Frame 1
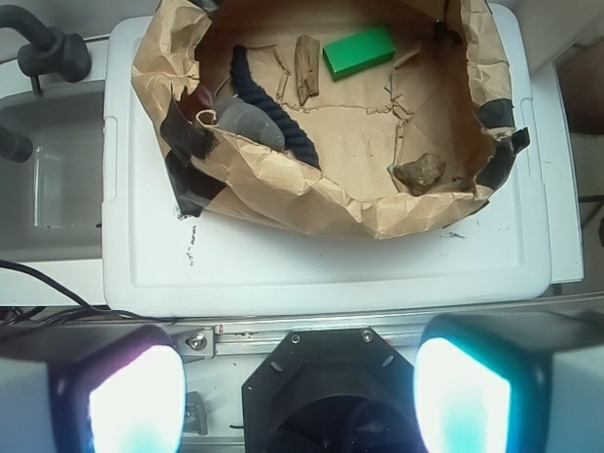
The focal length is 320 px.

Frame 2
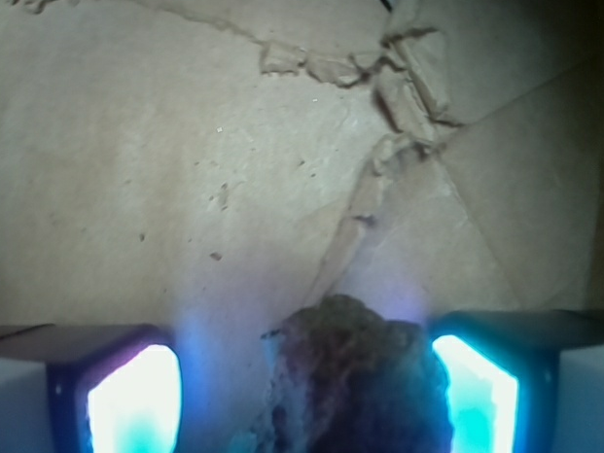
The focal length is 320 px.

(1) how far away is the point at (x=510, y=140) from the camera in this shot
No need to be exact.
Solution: ~69 millimeters
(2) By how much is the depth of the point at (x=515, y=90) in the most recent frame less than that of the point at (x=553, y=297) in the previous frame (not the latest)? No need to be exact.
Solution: 230 millimeters
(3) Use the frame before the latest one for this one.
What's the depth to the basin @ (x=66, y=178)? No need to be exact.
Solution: ~298 millimeters
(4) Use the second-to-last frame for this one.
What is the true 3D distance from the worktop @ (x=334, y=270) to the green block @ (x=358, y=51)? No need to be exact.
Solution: ~205 millimeters
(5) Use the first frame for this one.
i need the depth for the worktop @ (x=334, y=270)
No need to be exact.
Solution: ~291 millimeters
